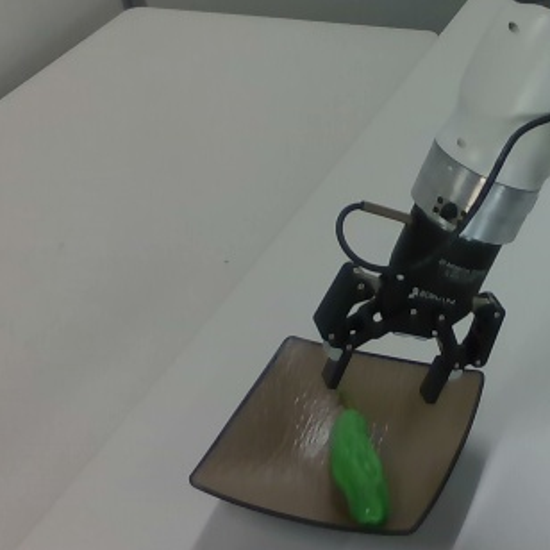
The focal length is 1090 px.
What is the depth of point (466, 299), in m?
0.82
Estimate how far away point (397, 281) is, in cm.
82.7
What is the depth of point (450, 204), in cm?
77.7
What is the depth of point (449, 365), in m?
0.89
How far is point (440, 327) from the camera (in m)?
0.85
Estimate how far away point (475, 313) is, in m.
0.88
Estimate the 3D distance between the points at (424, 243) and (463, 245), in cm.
2.9
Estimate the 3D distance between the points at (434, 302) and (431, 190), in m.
0.10
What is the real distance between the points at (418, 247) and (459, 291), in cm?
4.6
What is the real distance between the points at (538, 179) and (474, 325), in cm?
16.3
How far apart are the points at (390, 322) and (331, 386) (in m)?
0.07
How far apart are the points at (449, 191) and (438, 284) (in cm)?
7.4
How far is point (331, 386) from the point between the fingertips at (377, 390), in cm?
4.9
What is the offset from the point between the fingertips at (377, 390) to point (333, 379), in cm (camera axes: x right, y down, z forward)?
-3.4, -1.2, -3.5
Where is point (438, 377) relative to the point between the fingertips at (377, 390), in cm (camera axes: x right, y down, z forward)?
5.0, -1.0, 0.4
